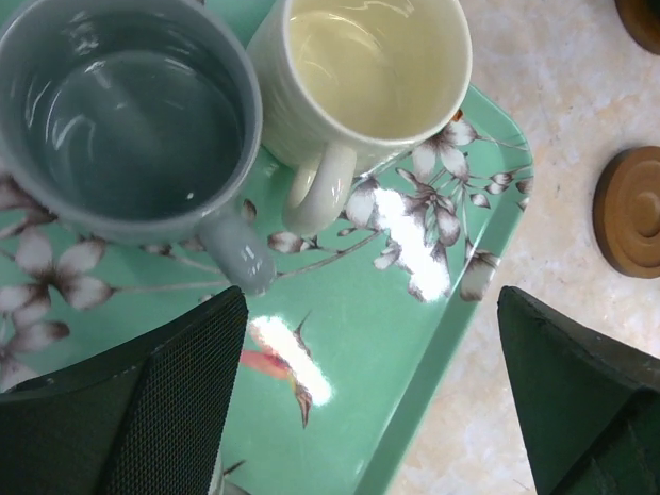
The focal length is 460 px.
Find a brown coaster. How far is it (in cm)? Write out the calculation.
Position in the image: (644, 201)
Endpoints: (644, 147), (644, 277)
Apparent span = 277 - 147 = 130 px
Actual span ≈ 10.6 cm
Distance = focal length * actual span / apparent span = 460 * 10.6 / 130 = 37.5 cm
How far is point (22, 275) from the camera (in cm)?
22.0
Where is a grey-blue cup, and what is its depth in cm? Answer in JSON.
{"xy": [127, 114], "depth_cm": 23.3}
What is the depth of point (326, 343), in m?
0.280
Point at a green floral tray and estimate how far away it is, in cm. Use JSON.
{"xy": [33, 295], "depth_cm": 22.2}
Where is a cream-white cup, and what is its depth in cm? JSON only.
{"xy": [359, 48], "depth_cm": 27.5}
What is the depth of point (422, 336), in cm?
30.6
